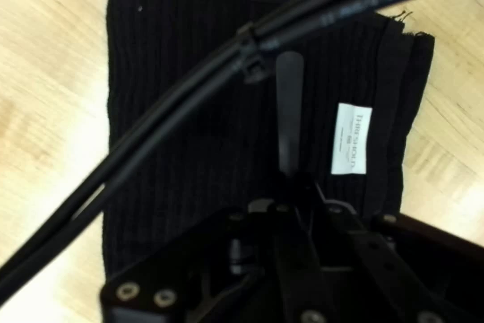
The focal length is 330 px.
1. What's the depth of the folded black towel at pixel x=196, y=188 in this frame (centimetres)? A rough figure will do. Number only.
18
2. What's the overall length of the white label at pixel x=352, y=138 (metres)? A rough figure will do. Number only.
0.04
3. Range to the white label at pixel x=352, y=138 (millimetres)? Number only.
188
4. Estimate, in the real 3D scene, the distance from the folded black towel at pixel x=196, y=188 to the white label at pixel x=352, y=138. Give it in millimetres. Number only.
93
